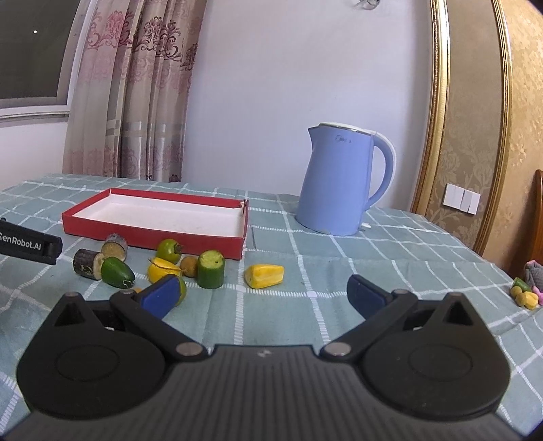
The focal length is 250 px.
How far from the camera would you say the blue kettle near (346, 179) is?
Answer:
49.6 cm.
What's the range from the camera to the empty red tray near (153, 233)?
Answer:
33.6 cm.
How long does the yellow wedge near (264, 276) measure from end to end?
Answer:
5.0 cm.
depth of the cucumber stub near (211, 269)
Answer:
28.2 cm.
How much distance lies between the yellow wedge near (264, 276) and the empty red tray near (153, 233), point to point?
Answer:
16.8 cm.
